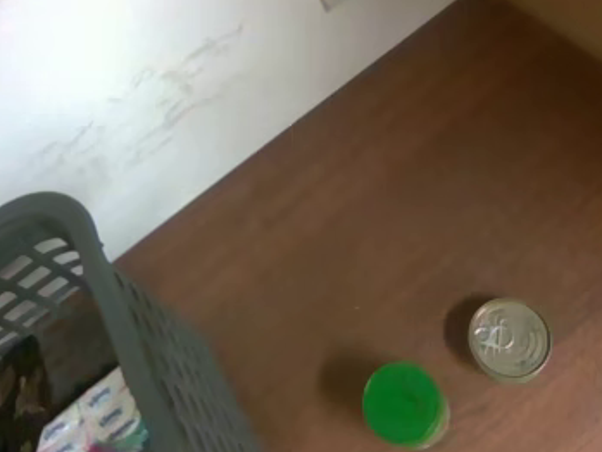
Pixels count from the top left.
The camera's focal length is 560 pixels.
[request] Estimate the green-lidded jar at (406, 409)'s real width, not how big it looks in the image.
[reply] roughly 0.074 m
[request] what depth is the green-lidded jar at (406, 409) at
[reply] roughly 0.471 m
